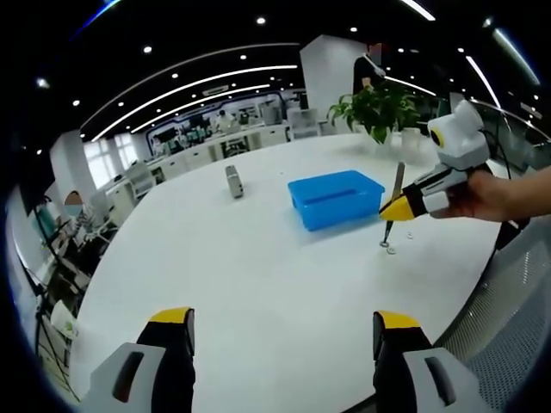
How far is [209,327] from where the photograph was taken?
0.19 metres

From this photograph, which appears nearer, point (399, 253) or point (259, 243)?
point (399, 253)

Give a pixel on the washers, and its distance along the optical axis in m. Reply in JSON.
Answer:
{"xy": [392, 251], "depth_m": 0.245}

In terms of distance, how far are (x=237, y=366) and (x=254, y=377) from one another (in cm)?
2.3

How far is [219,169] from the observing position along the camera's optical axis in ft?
2.61

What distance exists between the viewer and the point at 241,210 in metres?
0.42

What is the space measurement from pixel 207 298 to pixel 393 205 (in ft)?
0.93

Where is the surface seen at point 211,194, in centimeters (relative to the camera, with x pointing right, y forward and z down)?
(-24.2, 55.6, -9.8)

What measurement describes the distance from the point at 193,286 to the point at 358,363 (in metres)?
0.25

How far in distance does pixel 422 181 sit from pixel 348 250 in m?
0.15

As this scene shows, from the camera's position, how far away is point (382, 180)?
1.485ft

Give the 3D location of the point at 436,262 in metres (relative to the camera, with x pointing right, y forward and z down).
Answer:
(0.233, 0.203, 0.060)

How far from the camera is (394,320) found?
7.9 centimetres

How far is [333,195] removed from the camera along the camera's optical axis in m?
0.41

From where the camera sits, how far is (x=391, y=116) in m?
0.51

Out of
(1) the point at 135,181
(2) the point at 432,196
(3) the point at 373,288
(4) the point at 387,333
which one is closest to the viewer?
(4) the point at 387,333

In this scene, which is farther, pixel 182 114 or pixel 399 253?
pixel 182 114

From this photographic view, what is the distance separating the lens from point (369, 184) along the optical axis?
0.35 meters
